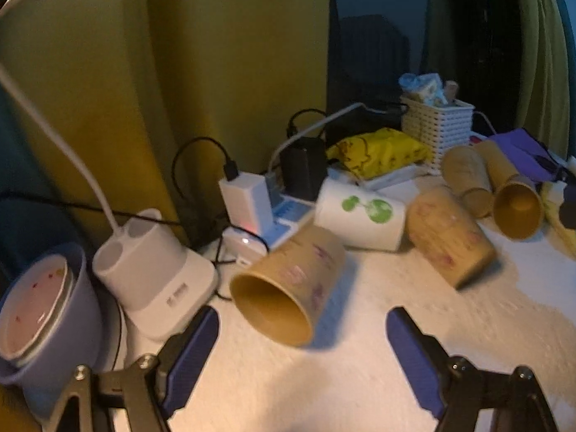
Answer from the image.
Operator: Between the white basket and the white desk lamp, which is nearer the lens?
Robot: white desk lamp
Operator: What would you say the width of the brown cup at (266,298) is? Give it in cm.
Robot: 5.5
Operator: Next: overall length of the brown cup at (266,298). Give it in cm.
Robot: 9.4
